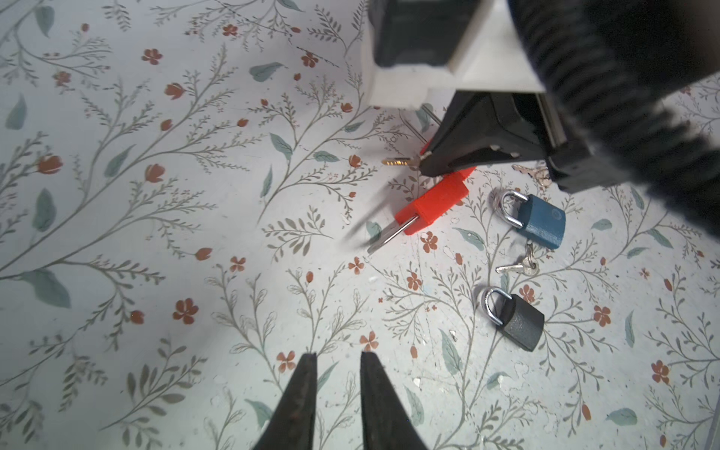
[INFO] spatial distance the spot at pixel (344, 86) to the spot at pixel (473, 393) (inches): 10.7
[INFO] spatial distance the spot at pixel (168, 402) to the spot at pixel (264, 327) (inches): 2.8
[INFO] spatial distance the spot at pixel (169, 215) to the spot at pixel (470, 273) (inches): 9.9
